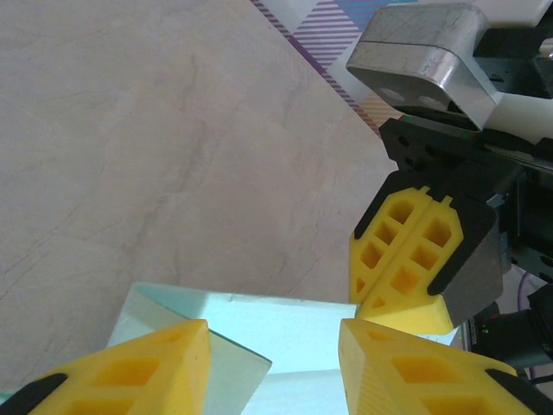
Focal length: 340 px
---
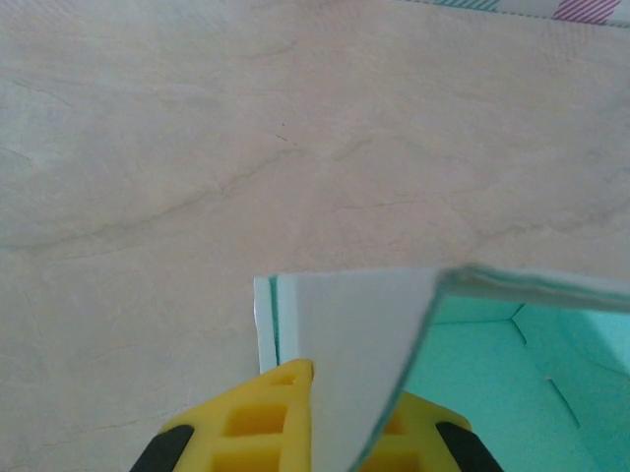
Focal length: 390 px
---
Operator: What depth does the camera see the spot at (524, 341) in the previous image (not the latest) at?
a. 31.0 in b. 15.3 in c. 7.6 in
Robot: b. 15.3 in
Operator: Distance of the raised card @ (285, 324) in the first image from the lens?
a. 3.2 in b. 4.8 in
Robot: b. 4.8 in
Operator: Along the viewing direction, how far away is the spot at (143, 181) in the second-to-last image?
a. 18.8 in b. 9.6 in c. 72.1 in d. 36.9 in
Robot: b. 9.6 in
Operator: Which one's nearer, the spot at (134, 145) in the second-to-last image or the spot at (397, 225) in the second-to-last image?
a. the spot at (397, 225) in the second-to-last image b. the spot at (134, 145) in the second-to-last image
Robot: a. the spot at (397, 225) in the second-to-last image
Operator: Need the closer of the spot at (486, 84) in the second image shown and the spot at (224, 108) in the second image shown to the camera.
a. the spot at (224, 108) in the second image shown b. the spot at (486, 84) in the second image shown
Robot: a. the spot at (224, 108) in the second image shown
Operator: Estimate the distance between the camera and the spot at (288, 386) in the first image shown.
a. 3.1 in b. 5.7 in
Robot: b. 5.7 in
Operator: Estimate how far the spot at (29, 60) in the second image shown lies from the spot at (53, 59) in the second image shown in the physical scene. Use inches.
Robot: 0.6 in
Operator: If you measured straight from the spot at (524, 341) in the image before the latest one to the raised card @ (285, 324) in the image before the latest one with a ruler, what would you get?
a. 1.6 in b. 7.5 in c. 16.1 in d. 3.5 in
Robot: c. 16.1 in
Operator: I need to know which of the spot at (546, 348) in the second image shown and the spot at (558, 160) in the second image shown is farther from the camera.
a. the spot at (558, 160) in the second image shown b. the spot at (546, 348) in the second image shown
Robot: a. the spot at (558, 160) in the second image shown
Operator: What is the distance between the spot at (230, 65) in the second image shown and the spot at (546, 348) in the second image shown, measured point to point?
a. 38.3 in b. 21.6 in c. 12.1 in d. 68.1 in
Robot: c. 12.1 in
